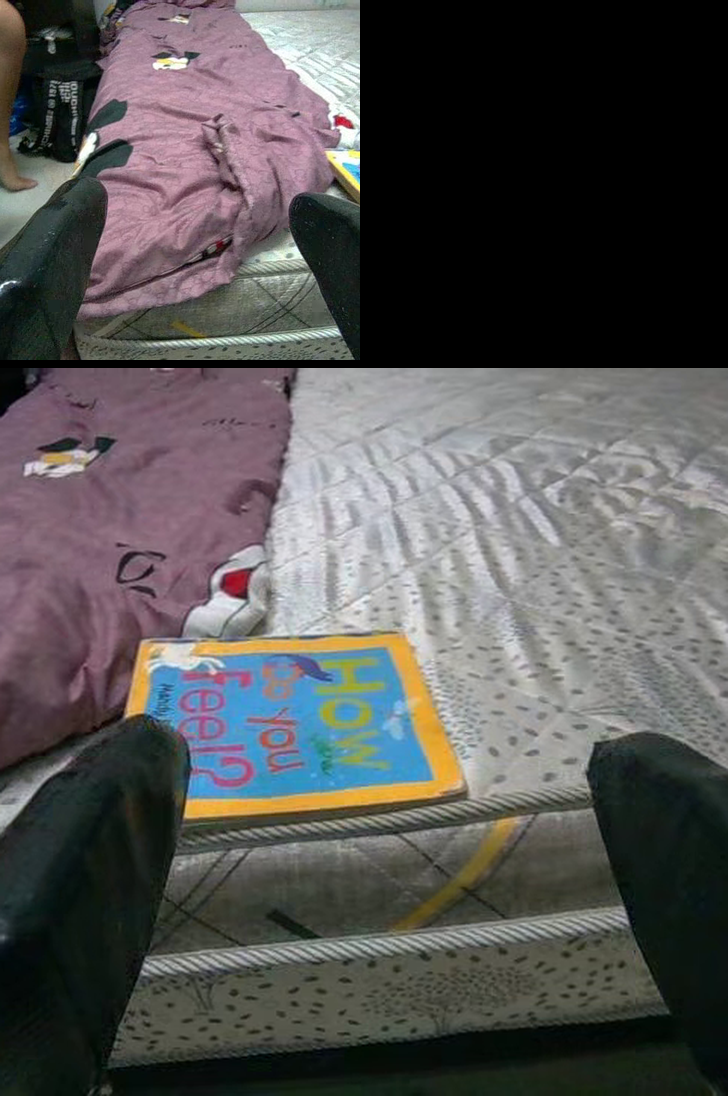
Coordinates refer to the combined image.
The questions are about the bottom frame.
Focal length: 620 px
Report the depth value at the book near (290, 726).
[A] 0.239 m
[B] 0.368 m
B
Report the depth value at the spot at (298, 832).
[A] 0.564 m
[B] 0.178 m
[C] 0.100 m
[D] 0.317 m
D
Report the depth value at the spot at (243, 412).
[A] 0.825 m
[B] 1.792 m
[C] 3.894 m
A
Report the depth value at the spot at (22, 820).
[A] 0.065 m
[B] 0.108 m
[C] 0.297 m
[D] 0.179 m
A
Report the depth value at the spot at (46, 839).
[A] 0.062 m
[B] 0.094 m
A
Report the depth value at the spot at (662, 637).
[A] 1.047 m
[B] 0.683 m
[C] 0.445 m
C
